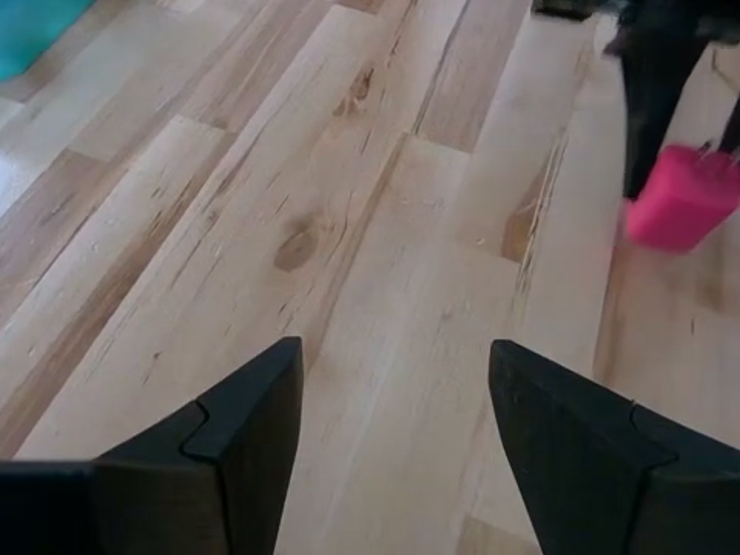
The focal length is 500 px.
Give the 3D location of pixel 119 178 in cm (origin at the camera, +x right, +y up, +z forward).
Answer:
(-14.1, 5.6, 27.5)

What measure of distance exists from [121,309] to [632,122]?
0.263 metres

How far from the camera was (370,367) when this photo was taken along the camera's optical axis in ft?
0.761

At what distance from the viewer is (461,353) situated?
0.238 metres

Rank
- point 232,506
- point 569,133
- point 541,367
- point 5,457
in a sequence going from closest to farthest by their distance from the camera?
point 232,506
point 541,367
point 5,457
point 569,133

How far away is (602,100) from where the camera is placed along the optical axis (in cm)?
33.2

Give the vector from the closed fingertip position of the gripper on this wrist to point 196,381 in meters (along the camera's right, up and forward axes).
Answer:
(-0.084, -0.027, 0.113)

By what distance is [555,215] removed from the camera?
0.283 m

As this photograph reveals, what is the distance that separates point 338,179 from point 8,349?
18.5 centimetres

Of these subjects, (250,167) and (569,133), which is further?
(569,133)

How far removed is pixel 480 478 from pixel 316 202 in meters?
0.160

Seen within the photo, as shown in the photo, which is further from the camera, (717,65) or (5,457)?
(717,65)

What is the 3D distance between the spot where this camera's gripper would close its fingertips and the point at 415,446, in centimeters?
12.0

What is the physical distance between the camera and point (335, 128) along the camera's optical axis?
0.996 ft

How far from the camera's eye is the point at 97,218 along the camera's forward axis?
260 mm

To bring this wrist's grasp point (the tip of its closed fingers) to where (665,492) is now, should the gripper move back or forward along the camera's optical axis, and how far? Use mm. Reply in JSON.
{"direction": "back", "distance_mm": 54}

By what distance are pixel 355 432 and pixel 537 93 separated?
249mm

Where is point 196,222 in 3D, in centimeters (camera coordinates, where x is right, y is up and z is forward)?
(-9.3, 2.9, 26.3)

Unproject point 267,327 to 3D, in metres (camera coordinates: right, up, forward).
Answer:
(-0.049, -0.024, 0.238)

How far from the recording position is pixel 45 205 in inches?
10.31

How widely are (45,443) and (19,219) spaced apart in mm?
124

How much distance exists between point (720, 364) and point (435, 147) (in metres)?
0.186

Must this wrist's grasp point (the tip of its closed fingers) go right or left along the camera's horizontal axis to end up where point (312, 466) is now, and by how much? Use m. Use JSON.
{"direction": "left", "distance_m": 0.030}

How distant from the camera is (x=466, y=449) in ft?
0.713

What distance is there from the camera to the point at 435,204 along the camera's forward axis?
281 mm

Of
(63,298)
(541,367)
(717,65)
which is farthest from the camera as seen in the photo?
(717,65)

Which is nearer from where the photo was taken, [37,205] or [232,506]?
[232,506]
